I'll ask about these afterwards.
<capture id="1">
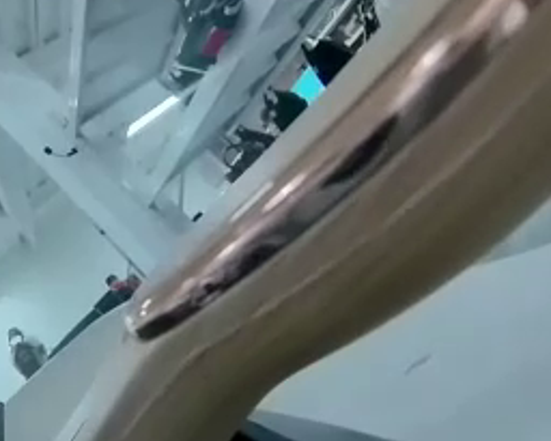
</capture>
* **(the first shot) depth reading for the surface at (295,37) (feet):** 3.8
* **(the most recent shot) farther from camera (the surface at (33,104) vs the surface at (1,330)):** surface at (1,330)
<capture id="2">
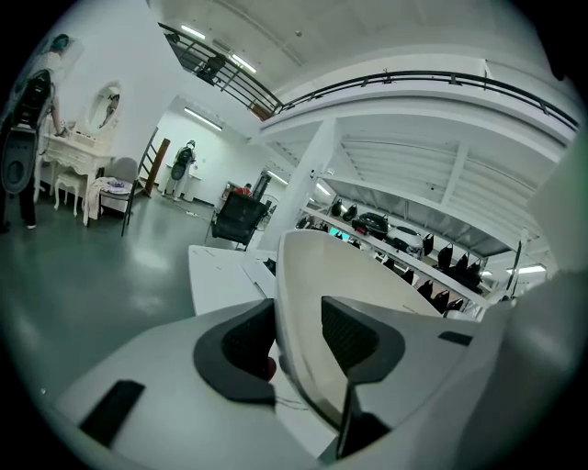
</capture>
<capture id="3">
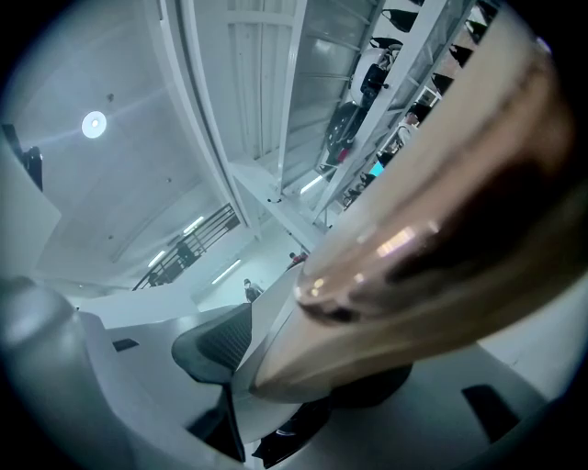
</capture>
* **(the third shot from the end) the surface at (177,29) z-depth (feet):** 4.3
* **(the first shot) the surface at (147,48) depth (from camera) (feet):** 4.0
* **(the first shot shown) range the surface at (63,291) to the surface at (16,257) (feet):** 2.8
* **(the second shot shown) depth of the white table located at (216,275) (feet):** 1.4
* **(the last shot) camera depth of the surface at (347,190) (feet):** 4.8
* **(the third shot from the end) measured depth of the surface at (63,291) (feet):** 12.0
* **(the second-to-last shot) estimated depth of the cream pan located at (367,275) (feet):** 0.6
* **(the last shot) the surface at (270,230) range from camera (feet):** 15.8
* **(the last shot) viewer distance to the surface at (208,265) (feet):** 11.5
